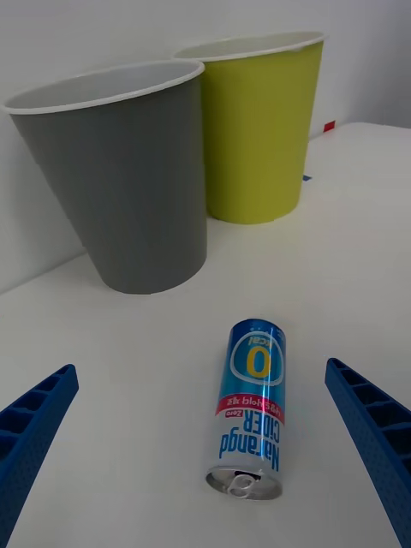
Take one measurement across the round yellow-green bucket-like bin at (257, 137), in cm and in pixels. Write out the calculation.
Physical span ≈ 28.2 cm
Opposite edges: (249, 37), (268, 221)
Apparent span = √((268 − 249)² + (221 − 37)²) = 185 px
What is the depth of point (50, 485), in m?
0.264
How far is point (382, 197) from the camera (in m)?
0.549
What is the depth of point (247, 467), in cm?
21.0
